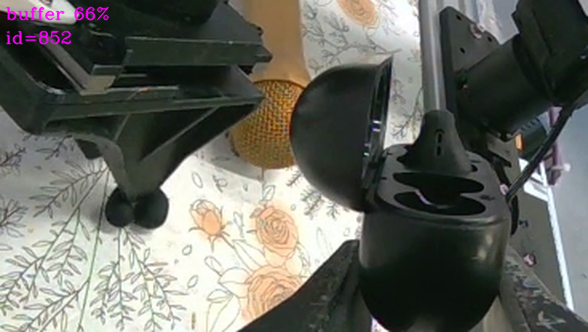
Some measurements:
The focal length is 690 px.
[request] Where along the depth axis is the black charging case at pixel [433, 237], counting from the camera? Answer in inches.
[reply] 4
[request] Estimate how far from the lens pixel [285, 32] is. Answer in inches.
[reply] 16
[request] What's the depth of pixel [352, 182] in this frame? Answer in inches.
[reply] 4
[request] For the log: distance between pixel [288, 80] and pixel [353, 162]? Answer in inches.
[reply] 10
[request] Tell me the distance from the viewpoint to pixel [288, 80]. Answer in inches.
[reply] 14
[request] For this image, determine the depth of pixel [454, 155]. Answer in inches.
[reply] 4
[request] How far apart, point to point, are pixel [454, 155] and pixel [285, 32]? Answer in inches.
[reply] 12
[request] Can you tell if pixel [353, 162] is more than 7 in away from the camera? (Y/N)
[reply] N
